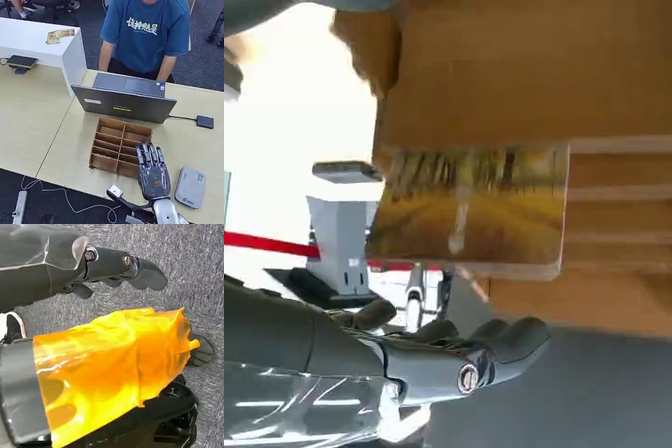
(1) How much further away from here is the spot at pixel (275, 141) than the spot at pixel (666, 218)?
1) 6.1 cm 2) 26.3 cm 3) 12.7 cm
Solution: 2) 26.3 cm
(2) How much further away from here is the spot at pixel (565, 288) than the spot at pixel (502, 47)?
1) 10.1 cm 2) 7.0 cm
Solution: 1) 10.1 cm
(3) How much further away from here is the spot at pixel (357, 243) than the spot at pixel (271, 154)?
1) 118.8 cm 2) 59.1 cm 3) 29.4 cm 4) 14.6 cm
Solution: 1) 118.8 cm
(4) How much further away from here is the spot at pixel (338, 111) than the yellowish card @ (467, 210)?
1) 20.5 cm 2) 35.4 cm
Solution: 1) 20.5 cm
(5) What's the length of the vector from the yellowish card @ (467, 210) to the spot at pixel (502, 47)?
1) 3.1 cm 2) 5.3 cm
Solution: 2) 5.3 cm
